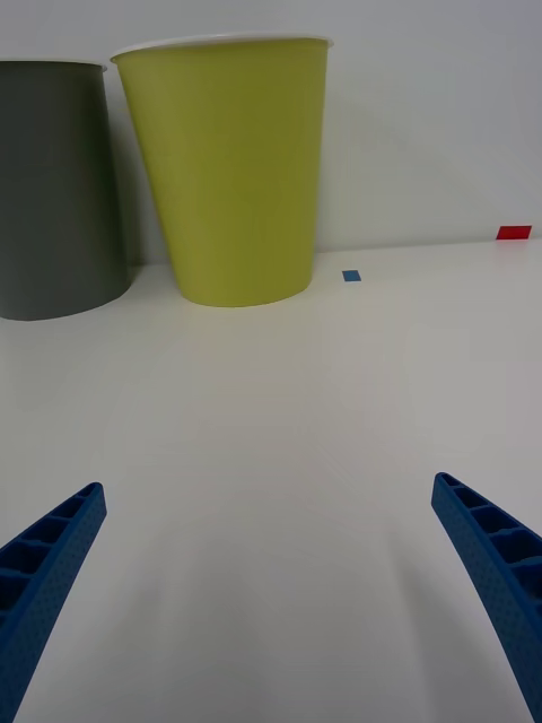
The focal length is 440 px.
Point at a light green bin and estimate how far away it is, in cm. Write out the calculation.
Location: (232, 171)
Edges: (221, 39), (226, 306)
Size in pixels = sqrt((226 - 221)**2 + (306 - 39)**2) = 267 px
Actual size ~ 22.8 cm
Distance = focal length * actual size / size in pixels = 440 * 22.8 / 267 = 37.6 cm
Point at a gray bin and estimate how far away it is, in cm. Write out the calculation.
Location: (51, 192)
Edges: (66, 62), (66, 315)
Size in pixels = 315 - 62 = 253 px
Actual size ~ 23.5 cm
Distance = focal length * actual size / size in pixels = 440 * 23.5 / 253 = 40.9 cm
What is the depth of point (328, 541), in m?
0.21
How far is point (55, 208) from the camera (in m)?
0.43
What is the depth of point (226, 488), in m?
0.24
